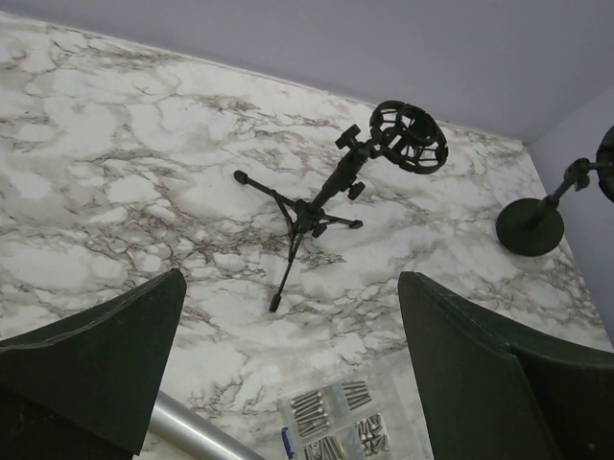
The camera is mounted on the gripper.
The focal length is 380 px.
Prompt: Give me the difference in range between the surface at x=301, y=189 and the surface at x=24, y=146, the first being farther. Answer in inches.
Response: 5.3 in

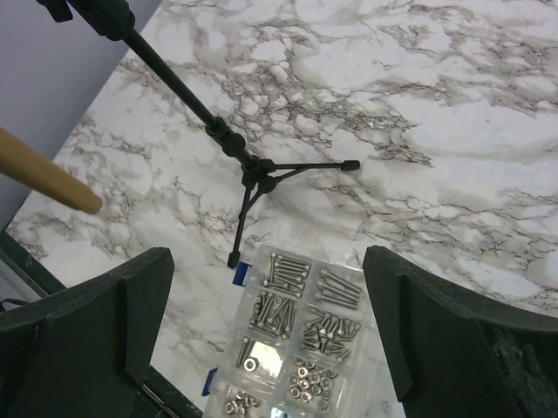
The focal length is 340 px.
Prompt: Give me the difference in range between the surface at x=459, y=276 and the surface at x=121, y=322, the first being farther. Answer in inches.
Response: 9.8 in

